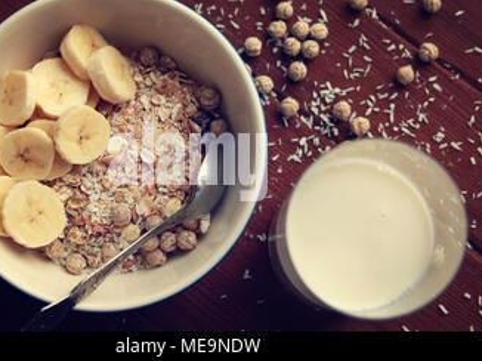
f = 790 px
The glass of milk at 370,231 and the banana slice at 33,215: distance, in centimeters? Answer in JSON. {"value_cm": 14.9}
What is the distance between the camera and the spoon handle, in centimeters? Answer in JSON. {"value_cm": 33.7}
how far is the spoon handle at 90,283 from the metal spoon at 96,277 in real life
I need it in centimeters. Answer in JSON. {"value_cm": 0.4}
